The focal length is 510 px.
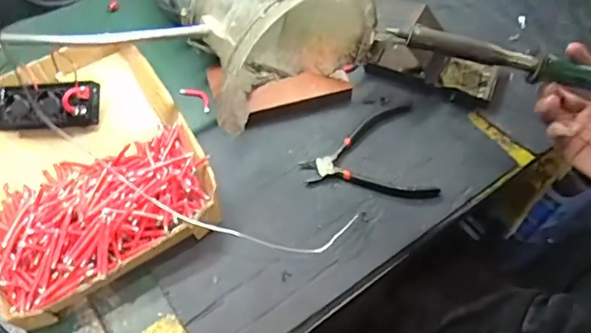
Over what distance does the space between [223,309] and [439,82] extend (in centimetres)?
38.2

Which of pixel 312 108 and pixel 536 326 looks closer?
pixel 536 326

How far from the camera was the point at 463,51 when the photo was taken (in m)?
0.477

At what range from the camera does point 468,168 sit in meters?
0.586

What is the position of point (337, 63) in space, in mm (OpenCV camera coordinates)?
(51, -127, 624)

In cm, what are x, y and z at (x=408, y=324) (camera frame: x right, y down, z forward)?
(12.2, 17.1, 56.3)

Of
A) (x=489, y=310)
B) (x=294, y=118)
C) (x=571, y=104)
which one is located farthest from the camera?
(x=294, y=118)

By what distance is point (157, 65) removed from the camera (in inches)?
26.02

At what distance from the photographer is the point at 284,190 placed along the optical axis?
573 mm

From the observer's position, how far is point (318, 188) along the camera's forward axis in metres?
0.574

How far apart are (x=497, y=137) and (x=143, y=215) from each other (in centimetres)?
41.1

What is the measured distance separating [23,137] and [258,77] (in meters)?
0.300

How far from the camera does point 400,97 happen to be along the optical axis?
0.636m

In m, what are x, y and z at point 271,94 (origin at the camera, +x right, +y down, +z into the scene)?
(-0.031, -0.089, 0.626)

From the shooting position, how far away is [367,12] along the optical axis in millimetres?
558

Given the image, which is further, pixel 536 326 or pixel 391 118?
pixel 391 118

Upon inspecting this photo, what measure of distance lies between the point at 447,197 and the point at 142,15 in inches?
20.48

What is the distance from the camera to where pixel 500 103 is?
0.613 m

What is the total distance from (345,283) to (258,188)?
14.0cm

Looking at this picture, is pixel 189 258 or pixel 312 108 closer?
pixel 189 258

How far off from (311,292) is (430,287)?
0.479 ft

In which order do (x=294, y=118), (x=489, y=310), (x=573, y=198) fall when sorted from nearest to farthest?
1. (x=489, y=310)
2. (x=294, y=118)
3. (x=573, y=198)

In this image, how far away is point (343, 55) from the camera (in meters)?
0.617
